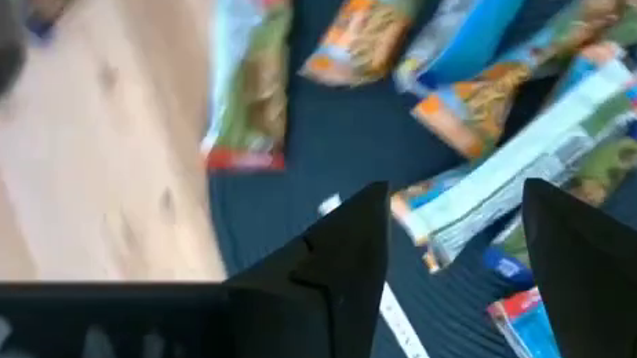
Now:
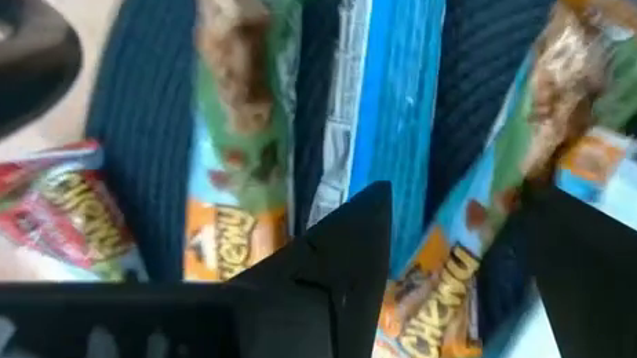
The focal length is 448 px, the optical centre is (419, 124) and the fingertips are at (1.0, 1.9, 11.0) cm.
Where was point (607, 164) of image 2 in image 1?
[606, 55]
